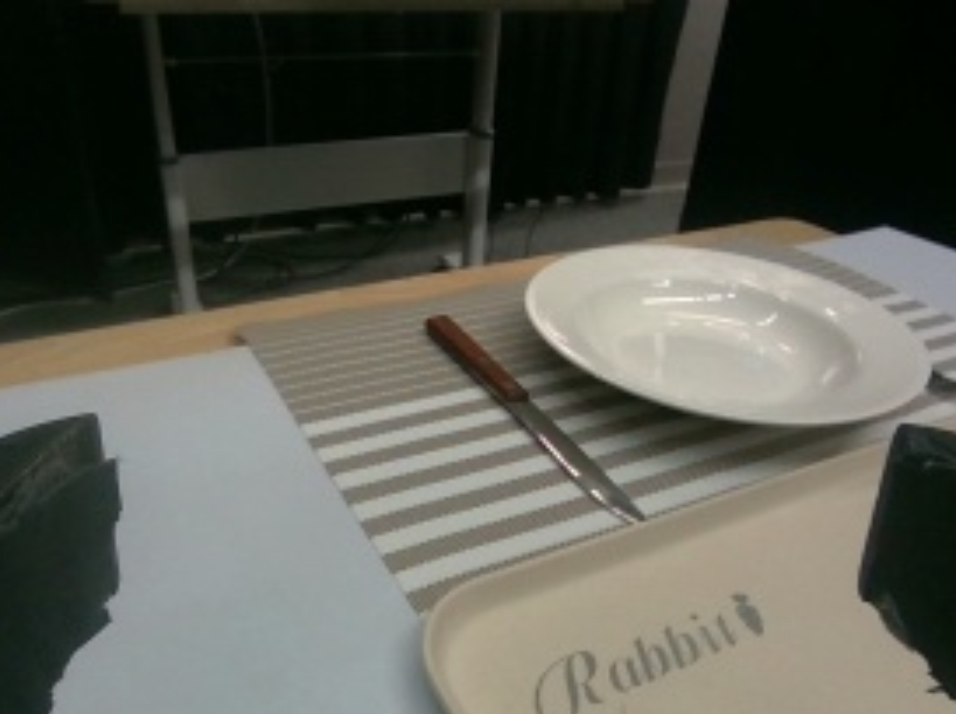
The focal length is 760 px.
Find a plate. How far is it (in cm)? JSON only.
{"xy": [723, 334], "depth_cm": 46.3}
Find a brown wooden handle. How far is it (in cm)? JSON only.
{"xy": [456, 341], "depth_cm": 44.2}
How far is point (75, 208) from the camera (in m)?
1.60
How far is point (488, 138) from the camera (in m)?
1.84
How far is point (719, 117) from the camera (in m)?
1.47
